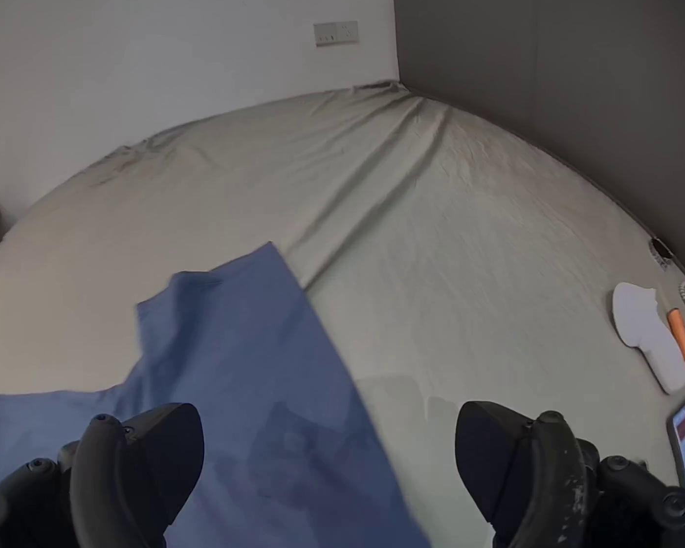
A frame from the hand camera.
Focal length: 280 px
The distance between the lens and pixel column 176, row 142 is seventy-five centimetres.
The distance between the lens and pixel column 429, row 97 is eighty-one centimetres.
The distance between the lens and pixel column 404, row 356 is twenty-one centimetres.
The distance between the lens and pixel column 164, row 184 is fifty centimetres.
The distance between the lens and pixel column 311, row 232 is thirty-two centimetres.
